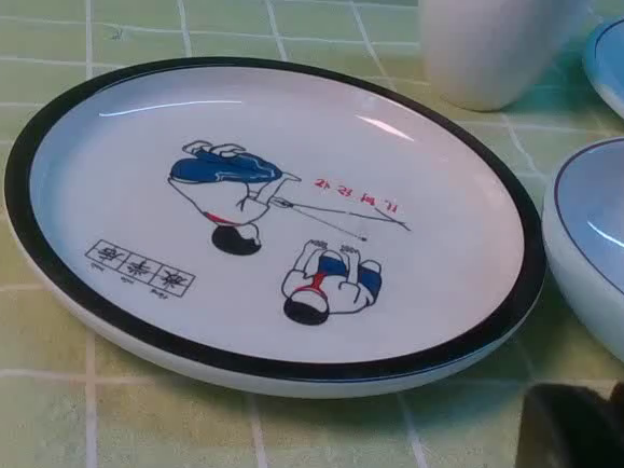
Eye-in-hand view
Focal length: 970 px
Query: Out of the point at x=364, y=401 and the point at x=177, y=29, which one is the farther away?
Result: The point at x=177, y=29
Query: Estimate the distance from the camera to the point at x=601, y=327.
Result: 32.1 centimeters
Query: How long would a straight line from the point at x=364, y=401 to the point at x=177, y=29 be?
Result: 24.7 centimeters
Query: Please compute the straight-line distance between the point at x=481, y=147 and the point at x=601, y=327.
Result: 9.5 centimeters
